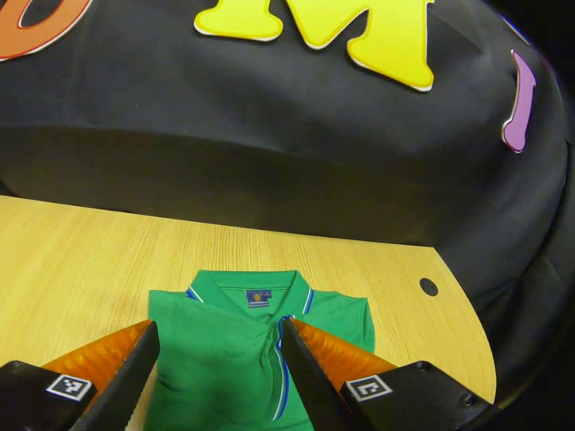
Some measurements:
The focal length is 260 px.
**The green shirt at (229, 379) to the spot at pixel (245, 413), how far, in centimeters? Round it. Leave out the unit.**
5

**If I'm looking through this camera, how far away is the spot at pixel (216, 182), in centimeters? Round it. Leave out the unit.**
38

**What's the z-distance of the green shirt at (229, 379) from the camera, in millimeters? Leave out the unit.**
216

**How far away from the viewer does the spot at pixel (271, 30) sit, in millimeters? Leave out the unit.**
246

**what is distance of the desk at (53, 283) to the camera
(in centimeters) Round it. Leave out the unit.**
22

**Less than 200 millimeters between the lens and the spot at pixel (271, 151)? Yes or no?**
no

